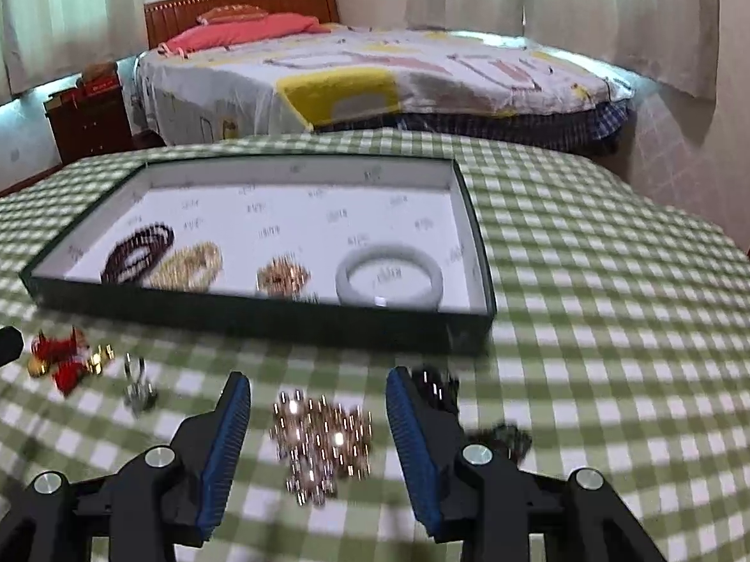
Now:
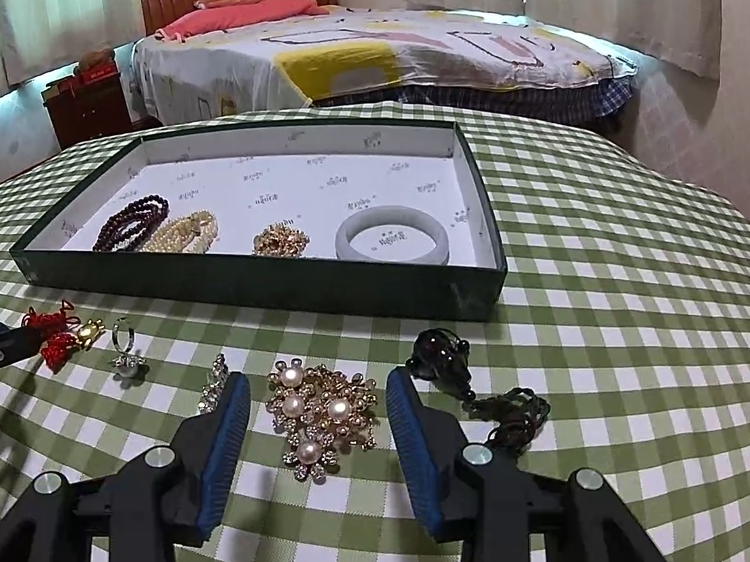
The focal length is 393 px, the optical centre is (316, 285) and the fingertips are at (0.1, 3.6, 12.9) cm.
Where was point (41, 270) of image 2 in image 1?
[49, 293]
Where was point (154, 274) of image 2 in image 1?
[162, 304]
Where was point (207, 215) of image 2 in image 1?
[212, 246]
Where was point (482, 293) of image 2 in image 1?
[473, 329]
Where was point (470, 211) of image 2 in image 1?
[464, 248]
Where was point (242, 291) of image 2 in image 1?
[246, 324]
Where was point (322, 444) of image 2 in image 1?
[322, 471]
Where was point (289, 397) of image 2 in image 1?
[291, 427]
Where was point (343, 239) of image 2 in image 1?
[343, 275]
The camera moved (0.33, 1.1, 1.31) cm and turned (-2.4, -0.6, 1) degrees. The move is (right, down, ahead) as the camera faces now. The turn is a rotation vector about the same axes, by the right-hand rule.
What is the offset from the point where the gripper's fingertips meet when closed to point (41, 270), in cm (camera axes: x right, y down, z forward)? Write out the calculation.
Match in image 1: (49, 293)
Lens distortion: too large to triangulate
Depth ≈ 23.5 cm
Right of the camera ≈ -20.0 cm
Down from the camera ≈ -1.1 cm
From the fingertips = (right, down, depth) − fingertips = (-20.0, -1.1, 23.5) − (0.1, 3.6, 12.9) = (-20.1, -4.7, 10.6) cm
If I closed now, would that point be between the fingertips? no
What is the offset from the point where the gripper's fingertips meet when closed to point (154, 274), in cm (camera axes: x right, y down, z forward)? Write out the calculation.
Match in image 1: (162, 304)
Lens distortion: too large to triangulate
Depth ≈ 21.1 cm
Right of the camera ≈ -9.2 cm
Down from the camera ≈ -0.6 cm
From the fingertips = (right, down, depth) − fingertips = (-9.2, -0.6, 21.1) − (0.1, 3.6, 12.9) = (-9.3, -4.2, 8.2) cm
If I closed now, would that point be between the fingertips? no
